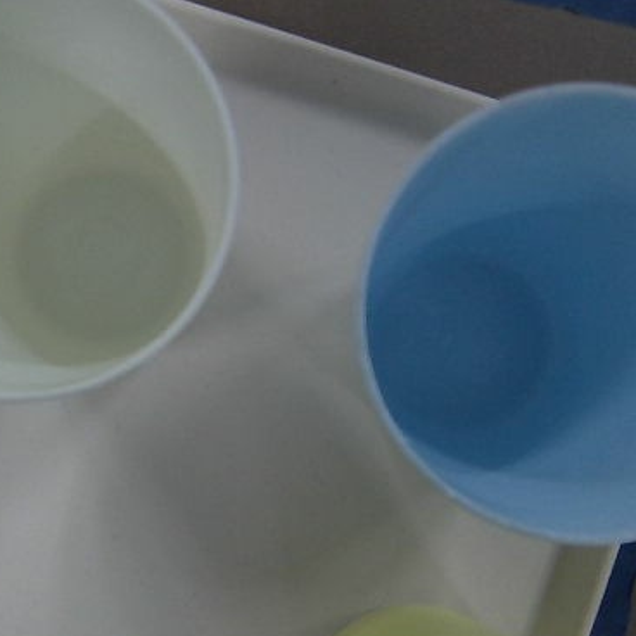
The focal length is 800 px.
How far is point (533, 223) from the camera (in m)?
0.18
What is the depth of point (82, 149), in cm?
20.5
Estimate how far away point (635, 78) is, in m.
0.22
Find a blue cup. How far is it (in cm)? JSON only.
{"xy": [571, 303], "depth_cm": 19.4}
